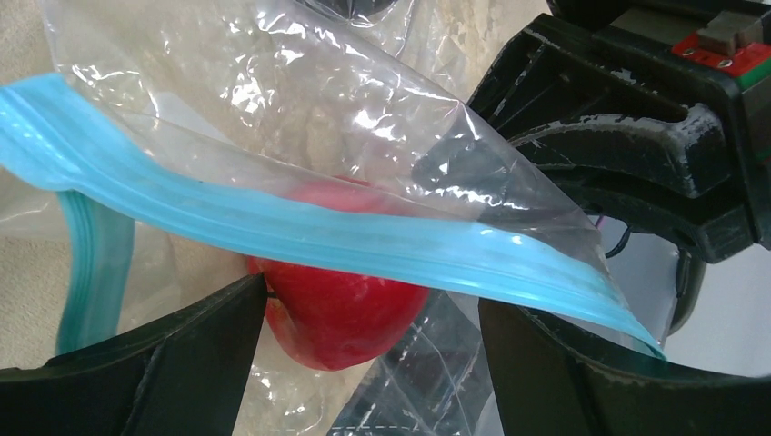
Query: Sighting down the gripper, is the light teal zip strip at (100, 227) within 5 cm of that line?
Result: no
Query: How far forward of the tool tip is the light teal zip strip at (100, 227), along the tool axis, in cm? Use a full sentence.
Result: The forward distance from the fingertips along the approach axis to the light teal zip strip at (100, 227) is 0.7 cm.
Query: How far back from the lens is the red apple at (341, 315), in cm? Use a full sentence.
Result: The red apple at (341, 315) sits 13.4 cm from the camera.
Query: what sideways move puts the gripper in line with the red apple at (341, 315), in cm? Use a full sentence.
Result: The lateral offset of the red apple at (341, 315) from the gripper fingertips is 0.9 cm to the left.
